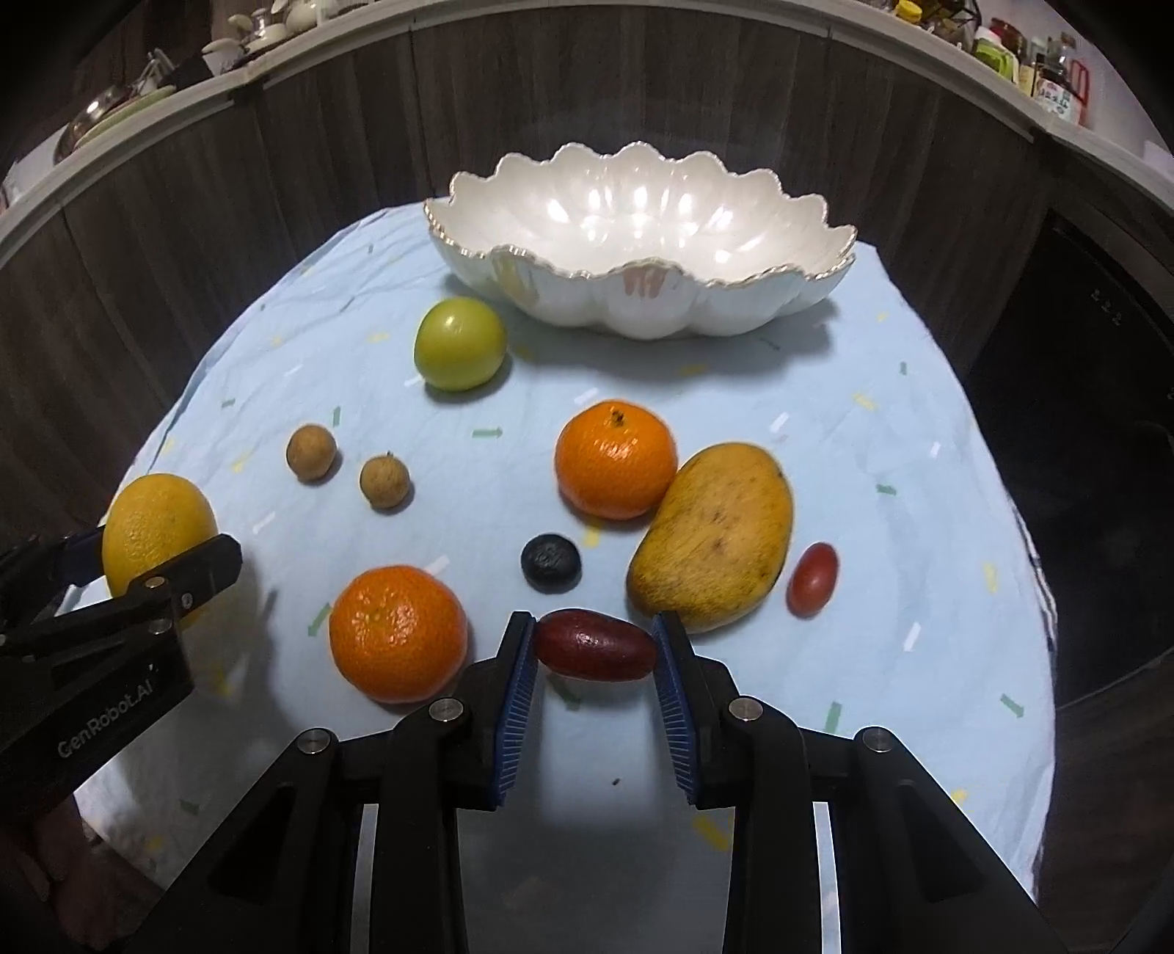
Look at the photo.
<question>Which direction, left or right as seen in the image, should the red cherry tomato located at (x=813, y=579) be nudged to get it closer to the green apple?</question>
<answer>Left.</answer>
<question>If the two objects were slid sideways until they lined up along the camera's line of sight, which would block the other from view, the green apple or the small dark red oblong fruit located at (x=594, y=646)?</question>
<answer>The small dark red oblong fruit.</answer>
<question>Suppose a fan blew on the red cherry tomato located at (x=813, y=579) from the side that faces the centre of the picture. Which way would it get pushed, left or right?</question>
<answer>Right.</answer>
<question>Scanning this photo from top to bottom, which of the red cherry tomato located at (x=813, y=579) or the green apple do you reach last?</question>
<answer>The red cherry tomato.</answer>
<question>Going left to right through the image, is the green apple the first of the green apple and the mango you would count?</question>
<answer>Yes.</answer>
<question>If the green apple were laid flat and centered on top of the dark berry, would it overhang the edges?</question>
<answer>Yes.</answer>
